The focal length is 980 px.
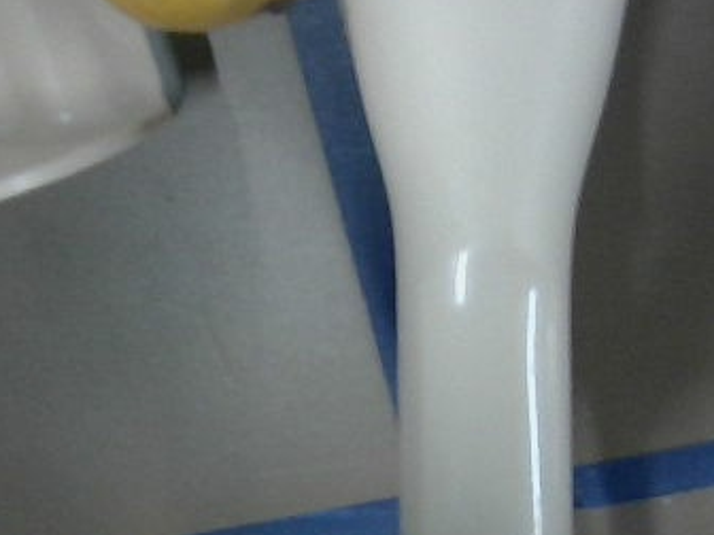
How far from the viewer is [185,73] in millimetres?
186

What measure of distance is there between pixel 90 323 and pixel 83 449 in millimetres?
29

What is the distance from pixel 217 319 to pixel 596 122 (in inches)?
3.81

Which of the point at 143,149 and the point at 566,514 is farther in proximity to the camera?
the point at 143,149

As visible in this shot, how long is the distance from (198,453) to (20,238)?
0.187 feet

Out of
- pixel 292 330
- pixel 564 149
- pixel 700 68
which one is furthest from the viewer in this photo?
pixel 292 330

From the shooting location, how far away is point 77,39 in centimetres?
18.6

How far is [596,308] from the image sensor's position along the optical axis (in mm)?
189

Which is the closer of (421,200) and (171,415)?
(421,200)

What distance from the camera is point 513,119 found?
4.82 inches

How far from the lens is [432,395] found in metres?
0.128

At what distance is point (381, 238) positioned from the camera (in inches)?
7.50

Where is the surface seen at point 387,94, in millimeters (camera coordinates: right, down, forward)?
(4, -23, 129)

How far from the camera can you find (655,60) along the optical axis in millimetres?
174

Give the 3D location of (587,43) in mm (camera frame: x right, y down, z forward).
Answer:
(29, -28, 123)

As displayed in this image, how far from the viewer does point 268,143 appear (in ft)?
0.615

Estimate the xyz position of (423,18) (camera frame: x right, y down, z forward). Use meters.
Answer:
(0.008, -0.031, 0.122)

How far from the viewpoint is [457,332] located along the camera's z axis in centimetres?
12.6

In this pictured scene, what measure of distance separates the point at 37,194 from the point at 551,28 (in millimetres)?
117

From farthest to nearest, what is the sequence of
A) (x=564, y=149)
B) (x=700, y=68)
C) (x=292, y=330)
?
(x=292, y=330), (x=700, y=68), (x=564, y=149)

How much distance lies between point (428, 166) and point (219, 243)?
0.077 m
